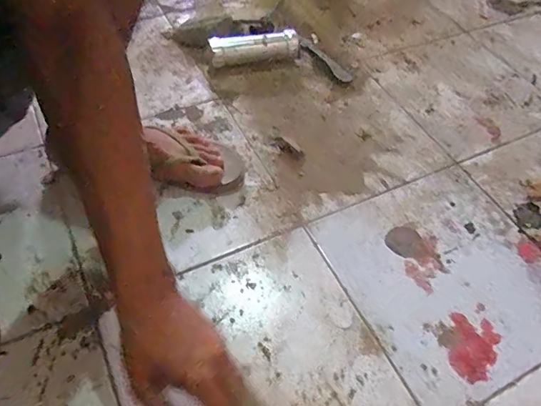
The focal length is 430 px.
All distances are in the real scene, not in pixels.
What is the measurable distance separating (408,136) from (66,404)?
0.633 meters

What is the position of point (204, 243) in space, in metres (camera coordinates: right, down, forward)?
(-0.091, 0.055, 0.597)

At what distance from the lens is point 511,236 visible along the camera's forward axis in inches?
25.31

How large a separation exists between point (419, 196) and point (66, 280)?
1.690ft

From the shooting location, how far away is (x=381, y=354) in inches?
20.72

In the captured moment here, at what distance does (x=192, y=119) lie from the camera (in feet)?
2.436

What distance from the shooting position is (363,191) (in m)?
0.673

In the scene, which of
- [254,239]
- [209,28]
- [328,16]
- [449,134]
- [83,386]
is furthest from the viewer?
[328,16]

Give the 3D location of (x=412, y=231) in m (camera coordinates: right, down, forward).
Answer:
(0.208, 0.042, 0.636)

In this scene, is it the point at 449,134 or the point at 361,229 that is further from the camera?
the point at 449,134

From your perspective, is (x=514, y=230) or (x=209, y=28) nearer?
(x=514, y=230)

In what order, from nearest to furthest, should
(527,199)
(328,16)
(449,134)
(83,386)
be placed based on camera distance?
(83,386)
(527,199)
(449,134)
(328,16)

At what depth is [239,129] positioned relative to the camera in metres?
0.733

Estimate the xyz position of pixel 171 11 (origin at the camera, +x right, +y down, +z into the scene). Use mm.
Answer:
(-213, -411, 931)

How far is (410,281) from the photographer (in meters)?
0.590

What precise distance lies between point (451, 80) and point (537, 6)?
0.377 meters

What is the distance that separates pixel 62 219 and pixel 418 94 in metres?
0.652

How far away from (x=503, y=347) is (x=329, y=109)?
0.460 metres

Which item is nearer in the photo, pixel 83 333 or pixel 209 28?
pixel 83 333

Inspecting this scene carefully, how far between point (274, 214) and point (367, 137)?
0.770ft

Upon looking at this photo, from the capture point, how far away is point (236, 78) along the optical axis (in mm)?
798

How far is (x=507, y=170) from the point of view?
71.4 centimetres

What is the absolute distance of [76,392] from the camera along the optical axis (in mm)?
472
